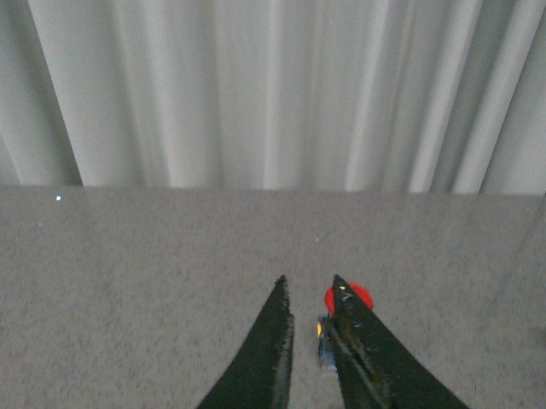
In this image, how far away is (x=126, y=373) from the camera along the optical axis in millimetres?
292

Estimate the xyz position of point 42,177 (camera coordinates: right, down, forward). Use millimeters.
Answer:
(-406, -56, 594)

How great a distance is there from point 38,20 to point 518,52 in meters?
0.655

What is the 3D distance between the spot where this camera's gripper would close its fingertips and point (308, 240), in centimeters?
37.1

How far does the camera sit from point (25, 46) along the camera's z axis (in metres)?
0.504

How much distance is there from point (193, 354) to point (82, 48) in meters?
0.457

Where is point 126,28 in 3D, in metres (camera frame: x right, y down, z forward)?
(-0.216, -0.268, 0.499)

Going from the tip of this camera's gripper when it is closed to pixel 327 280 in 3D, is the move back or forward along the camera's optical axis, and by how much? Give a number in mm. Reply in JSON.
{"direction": "forward", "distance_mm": 297}

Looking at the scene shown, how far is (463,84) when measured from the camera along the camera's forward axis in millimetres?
516

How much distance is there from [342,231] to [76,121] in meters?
0.447

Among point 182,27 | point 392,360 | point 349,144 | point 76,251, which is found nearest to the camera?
point 392,360

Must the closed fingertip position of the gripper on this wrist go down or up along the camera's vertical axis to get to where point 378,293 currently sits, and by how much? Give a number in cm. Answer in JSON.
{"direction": "down", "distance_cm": 7.3}

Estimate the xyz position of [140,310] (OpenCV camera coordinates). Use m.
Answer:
(-0.138, 0.106, 0.355)

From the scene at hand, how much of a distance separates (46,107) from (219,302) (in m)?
0.451

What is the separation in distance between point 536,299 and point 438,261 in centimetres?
10.6

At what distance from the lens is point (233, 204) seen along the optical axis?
1.818 ft

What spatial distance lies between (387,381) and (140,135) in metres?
0.600

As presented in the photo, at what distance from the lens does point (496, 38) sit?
47.8cm

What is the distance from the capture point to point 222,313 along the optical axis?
0.353m

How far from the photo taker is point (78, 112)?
0.527 metres

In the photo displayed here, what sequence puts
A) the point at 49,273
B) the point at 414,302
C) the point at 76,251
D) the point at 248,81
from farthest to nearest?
the point at 248,81 > the point at 76,251 > the point at 49,273 > the point at 414,302

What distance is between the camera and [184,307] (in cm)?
36.0

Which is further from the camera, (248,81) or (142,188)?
(142,188)

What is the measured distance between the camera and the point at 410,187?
23.58 inches

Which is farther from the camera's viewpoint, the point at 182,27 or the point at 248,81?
the point at 248,81

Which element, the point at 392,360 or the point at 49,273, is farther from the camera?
the point at 49,273

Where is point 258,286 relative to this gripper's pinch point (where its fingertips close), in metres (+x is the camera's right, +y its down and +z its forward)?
(-0.026, 0.067, 0.287)
